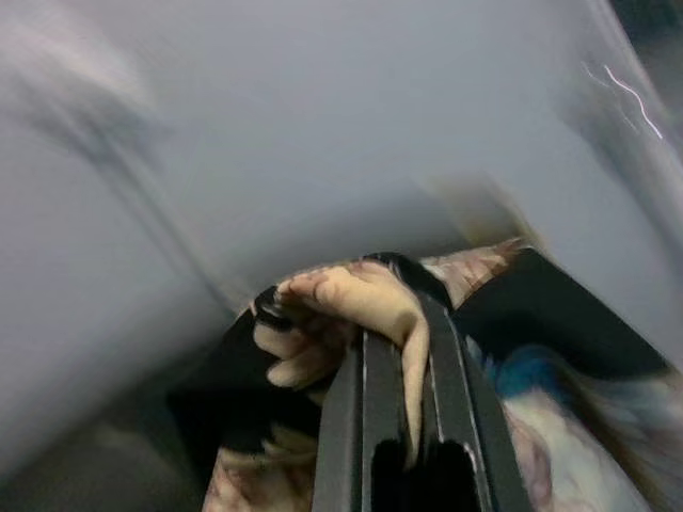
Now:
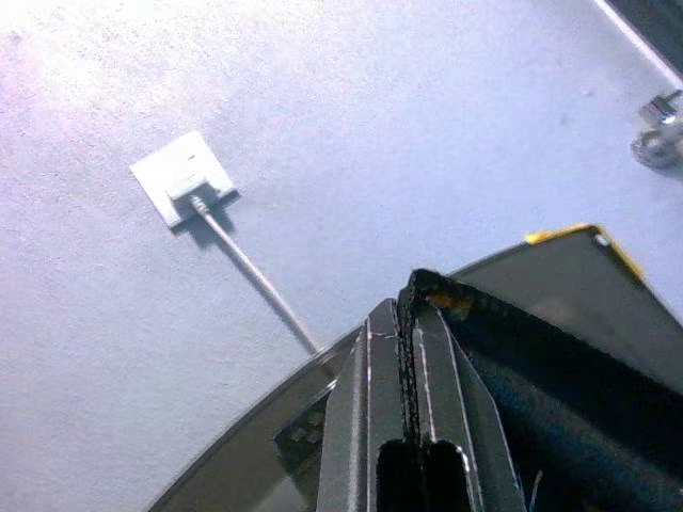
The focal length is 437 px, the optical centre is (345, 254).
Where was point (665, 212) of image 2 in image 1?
[567, 182]
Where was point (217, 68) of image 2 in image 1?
out of view
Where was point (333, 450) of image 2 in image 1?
on the gripper
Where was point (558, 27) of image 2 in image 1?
out of view
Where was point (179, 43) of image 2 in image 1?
out of view
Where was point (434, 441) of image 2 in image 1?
on the gripper
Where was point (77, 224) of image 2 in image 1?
out of view
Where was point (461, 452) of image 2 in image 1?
on the gripper
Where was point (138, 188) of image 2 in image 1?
out of view
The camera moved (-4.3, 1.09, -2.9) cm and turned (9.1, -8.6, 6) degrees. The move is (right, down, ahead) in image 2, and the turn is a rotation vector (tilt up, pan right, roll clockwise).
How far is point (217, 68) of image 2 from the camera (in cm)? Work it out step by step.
Same point in image 1: out of view, so can't triangulate
Depth ≈ 48.8 cm
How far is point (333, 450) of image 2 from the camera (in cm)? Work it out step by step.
Same point in image 1: it moves with the camera, so can't triangulate
Depth ≈ 6.8 cm
